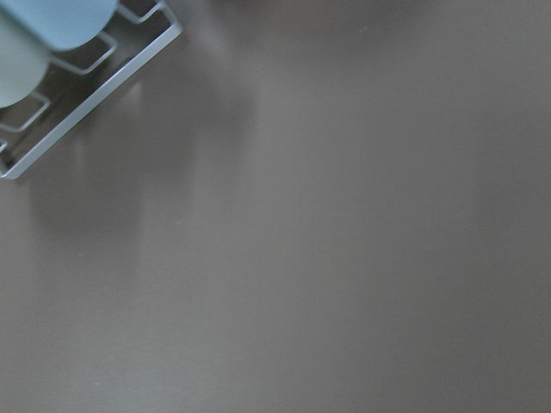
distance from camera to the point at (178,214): 14 inches.
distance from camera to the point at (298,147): 14 inches.
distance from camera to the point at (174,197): 14 inches.
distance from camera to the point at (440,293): 12 inches.
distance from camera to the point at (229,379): 14 inches.
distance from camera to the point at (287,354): 13 inches.
